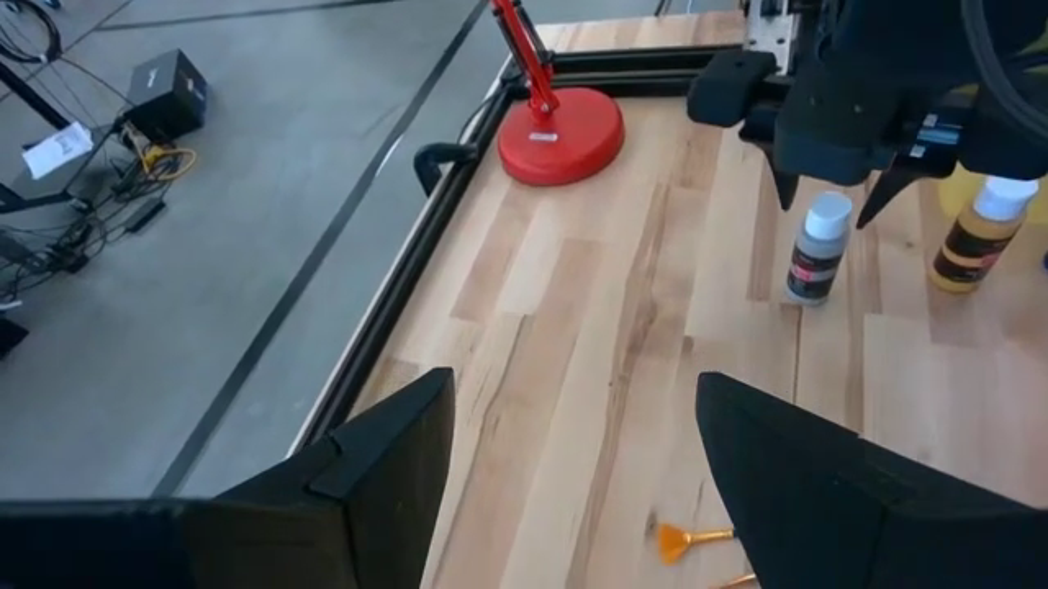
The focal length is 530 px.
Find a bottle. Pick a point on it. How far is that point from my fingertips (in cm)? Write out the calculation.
Where the fingertips would meet: at (577, 392), depth ≈ 11.0 cm
Bottle: at (988, 223), depth ≈ 35.0 cm
Ahead = object depth − fingertip depth = 35.0 − 11.0 = 24.0 cm
Right of the fingertips ≈ 29.7 cm
Down from the fingertips ≈ -7.0 cm
Total distance = √(ahead² + right² + down²) = √(24.0² + 29.7² + (-7.0)²) = 38.8 cm
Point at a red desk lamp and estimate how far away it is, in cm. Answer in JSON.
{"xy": [562, 133], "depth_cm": 59.3}
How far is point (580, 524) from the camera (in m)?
0.376
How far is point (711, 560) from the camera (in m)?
0.342
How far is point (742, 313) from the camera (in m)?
0.440
